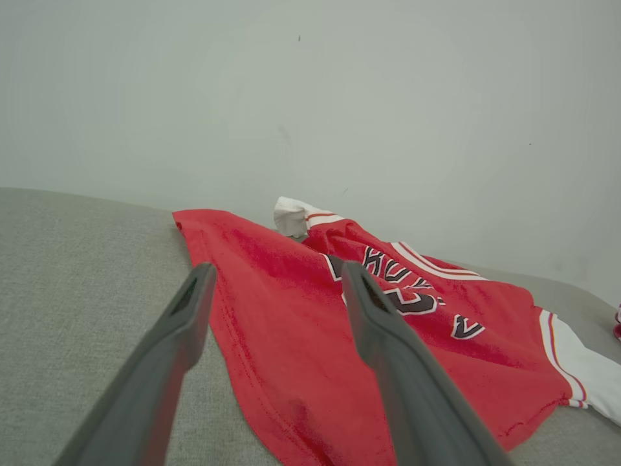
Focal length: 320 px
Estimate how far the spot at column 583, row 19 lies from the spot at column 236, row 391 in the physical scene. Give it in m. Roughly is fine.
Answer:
0.91
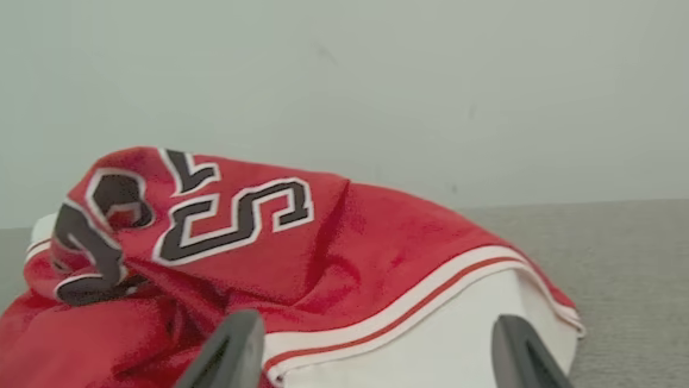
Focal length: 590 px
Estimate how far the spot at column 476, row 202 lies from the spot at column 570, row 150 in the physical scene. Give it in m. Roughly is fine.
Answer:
0.12
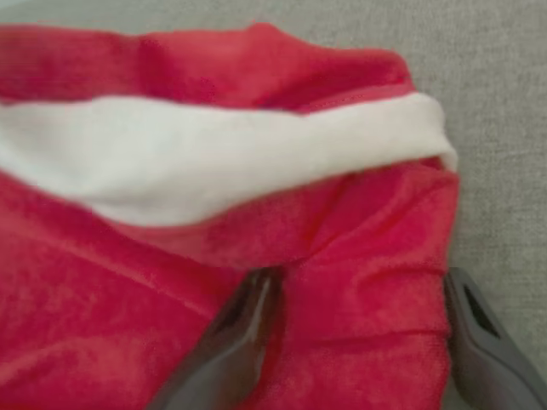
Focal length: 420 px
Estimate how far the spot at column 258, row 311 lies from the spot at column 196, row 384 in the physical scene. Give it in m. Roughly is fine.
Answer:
0.02
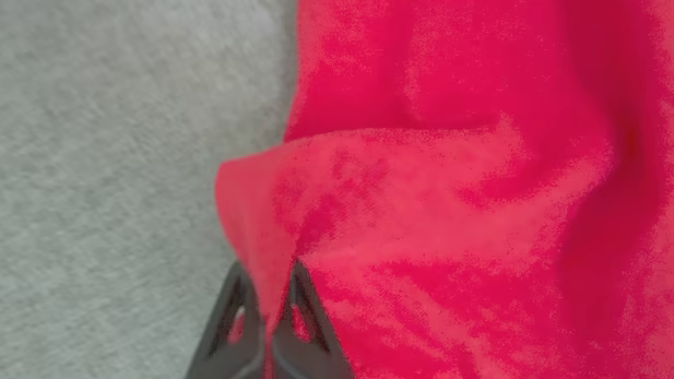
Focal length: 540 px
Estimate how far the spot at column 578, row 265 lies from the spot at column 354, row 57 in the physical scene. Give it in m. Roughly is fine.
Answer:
0.07
